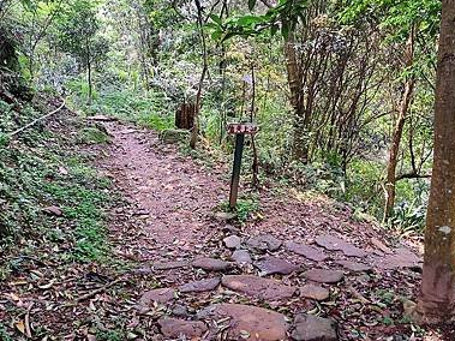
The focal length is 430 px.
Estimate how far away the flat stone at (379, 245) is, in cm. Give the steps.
Edge pixels: (370, 238), (392, 252)
Actual size ≈ 26.8 cm
Apparent size = √((392 − 370)² + (252 − 238)²) = 26 px
Distance from the camera = focal length × actual size / apparent size = 430 × 26.8 / 26 = 443.2 cm
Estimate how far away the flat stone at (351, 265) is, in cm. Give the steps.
Edge pixels: (335, 263), (371, 267)
Actual size ≈ 28.5 cm
Apparent size = √((371 − 335)² + (267 − 263)²) = 36 px
Distance from the camera = focal length × actual size / apparent size = 430 × 28.5 / 36 = 340.4 cm
